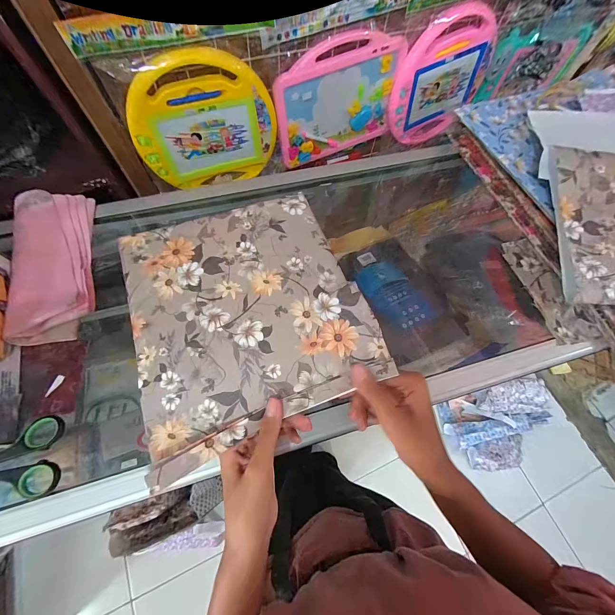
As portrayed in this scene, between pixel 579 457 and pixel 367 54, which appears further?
pixel 579 457

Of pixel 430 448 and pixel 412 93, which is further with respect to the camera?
pixel 412 93

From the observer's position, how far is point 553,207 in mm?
385

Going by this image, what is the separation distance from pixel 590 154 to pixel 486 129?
0.141 metres

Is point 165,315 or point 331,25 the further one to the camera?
point 331,25

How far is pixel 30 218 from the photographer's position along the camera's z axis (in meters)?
0.376

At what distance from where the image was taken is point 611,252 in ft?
1.132

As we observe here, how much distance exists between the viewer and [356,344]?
27.1 centimetres

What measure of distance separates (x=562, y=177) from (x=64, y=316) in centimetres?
64.6

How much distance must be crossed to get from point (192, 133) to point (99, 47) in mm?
167

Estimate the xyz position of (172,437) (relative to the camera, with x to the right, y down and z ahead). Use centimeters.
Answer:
(-11.3, 10.9, 24.0)

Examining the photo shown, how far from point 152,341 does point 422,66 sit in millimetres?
770

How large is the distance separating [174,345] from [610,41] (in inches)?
72.92

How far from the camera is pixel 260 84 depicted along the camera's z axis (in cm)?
53.7

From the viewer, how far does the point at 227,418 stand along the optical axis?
0.251 metres

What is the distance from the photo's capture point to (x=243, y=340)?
0.862ft

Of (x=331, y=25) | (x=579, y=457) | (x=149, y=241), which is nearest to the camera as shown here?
(x=149, y=241)

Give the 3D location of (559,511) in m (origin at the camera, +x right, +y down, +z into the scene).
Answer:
(1.180, 0.957, 1.337)

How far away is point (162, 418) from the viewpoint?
24.2cm

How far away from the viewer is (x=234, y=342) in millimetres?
262

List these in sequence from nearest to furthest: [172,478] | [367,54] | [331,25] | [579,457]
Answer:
[172,478] < [331,25] < [367,54] < [579,457]

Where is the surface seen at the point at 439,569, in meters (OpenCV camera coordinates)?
(0.105, 0.208, 0.227)

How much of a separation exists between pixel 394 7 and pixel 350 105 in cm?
16.8
